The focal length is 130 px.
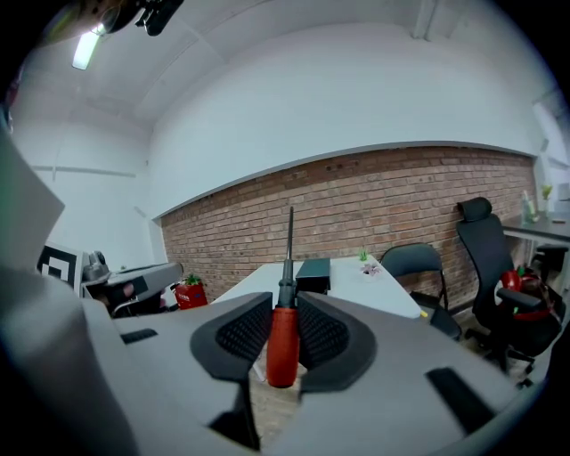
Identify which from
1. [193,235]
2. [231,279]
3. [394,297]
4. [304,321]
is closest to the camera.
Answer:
[304,321]

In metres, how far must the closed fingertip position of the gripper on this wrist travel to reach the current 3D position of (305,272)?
0.515

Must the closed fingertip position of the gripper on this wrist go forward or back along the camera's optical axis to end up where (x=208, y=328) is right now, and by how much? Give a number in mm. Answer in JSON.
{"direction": "back", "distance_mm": 56}

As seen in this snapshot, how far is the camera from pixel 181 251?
1.424 meters

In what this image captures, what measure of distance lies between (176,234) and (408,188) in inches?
91.87

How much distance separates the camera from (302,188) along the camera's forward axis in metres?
0.910

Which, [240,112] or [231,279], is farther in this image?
[231,279]

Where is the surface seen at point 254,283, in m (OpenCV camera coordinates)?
(-0.175, 0.313, 0.697)

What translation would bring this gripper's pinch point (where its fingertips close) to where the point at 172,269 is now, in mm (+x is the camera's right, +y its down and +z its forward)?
(-139, 2, 32)

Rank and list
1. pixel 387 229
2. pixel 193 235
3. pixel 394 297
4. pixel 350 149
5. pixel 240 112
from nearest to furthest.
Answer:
pixel 394 297, pixel 350 149, pixel 387 229, pixel 240 112, pixel 193 235

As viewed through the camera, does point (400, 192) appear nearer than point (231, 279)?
Yes

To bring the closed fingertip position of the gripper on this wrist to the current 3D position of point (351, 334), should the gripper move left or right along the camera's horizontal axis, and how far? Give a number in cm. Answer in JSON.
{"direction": "right", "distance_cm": 3.7}

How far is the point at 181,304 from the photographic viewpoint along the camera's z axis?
1.260 metres

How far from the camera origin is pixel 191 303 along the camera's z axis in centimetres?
119.0

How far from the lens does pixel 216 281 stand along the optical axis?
1.249 metres

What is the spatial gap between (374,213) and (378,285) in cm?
50.3

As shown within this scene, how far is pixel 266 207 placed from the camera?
1.004 m

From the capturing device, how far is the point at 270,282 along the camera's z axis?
2.246ft

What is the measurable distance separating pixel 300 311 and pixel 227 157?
1.115 meters

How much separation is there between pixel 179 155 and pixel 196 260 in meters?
1.170

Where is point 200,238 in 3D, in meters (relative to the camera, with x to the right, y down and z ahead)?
(-0.893, 0.120, 1.268)

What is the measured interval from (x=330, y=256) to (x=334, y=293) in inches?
16.83

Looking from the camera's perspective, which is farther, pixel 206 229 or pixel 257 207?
pixel 206 229

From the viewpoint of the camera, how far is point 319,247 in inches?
35.68

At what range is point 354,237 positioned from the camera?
0.829 m

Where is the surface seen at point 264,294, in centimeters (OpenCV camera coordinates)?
(-1.7, 5.5, 10.1)

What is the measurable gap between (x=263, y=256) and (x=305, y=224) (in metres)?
0.427
